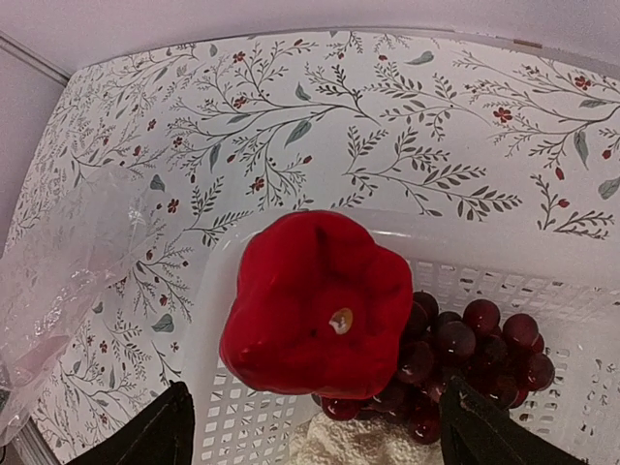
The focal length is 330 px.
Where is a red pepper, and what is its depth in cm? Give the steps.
Position in the image: (322, 307)
Endpoints: (298, 393), (343, 215)
Size in the image = √((343 − 298)² + (393 − 215)²) = 184 px
Actual size ≈ 6.1 cm
Distance = focal length × actual size / size in the image = 330 × 6.1 / 184 = 10.9 cm
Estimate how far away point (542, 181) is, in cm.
20.3
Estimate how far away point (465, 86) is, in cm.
24.2
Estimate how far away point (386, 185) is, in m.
0.250
